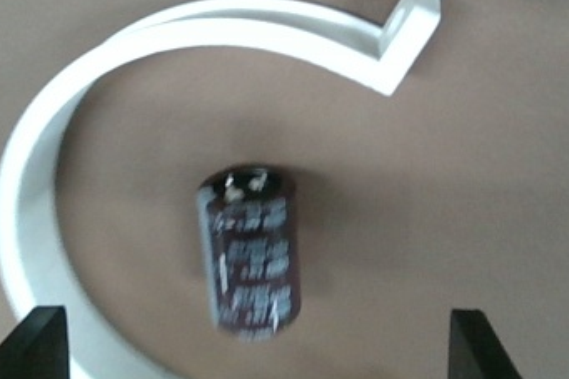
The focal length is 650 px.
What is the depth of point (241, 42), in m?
0.17
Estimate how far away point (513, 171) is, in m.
0.20
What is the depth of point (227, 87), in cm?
20.2
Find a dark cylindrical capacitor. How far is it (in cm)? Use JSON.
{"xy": [247, 216], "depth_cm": 18.8}
